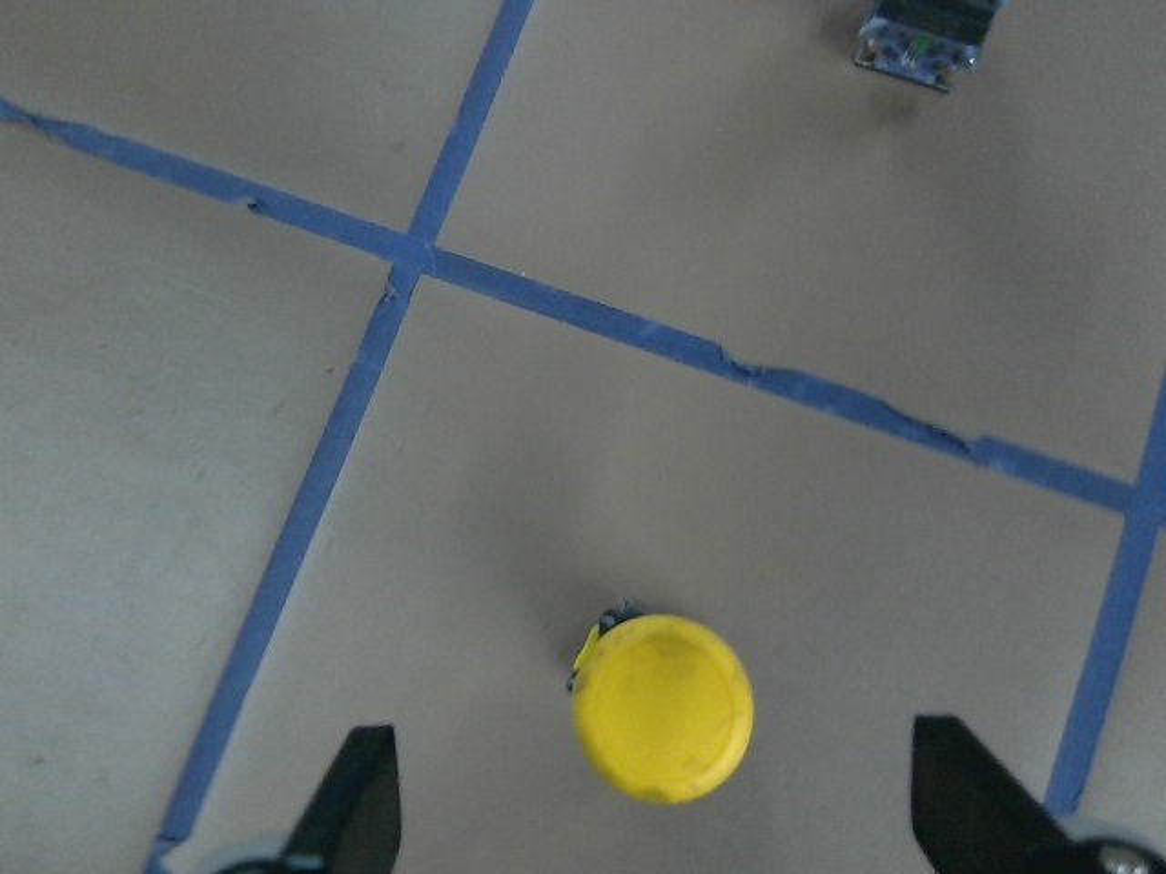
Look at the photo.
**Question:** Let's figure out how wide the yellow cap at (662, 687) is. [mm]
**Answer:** 45 mm

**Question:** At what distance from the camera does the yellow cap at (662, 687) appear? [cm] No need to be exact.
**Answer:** 21 cm

